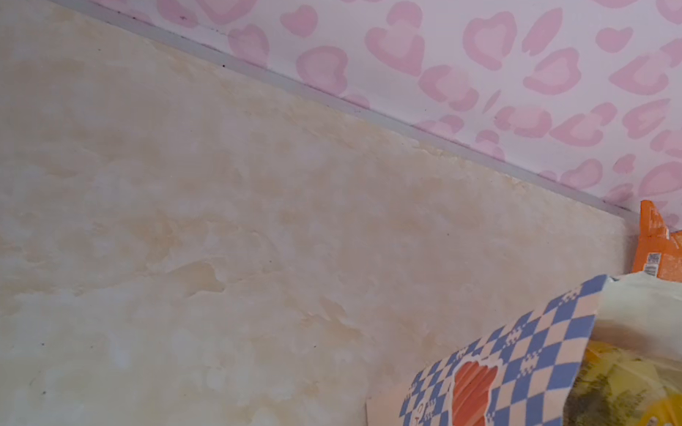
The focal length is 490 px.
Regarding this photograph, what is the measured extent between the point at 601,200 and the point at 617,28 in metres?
0.27

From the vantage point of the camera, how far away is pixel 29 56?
0.49 m

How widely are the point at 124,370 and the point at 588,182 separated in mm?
609

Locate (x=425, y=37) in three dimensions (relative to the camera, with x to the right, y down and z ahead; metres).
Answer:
(0.094, -0.169, 0.537)

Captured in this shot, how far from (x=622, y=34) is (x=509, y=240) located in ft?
0.78

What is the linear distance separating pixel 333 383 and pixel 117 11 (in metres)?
0.39

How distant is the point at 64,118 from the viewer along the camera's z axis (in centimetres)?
46.9

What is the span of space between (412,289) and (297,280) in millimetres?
116

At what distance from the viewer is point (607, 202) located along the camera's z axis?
69.5 centimetres

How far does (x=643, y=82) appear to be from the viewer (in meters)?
0.54

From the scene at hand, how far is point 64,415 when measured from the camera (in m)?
0.35

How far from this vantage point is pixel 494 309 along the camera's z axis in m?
0.51

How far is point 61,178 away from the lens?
44.2 cm

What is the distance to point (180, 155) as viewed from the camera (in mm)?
485

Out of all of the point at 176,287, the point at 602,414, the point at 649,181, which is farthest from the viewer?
the point at 649,181

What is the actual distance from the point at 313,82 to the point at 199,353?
319 mm

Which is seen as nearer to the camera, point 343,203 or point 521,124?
point 343,203

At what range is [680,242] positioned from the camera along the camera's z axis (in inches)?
24.67

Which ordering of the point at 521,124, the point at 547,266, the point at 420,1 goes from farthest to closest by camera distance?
the point at 521,124 > the point at 547,266 > the point at 420,1

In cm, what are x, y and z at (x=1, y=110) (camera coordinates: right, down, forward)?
(-25.2, -6.8, 45.6)

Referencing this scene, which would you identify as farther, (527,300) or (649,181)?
(649,181)

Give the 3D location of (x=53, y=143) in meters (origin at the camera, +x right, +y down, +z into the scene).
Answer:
(-0.217, -0.046, 0.454)

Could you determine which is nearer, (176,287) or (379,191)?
(176,287)
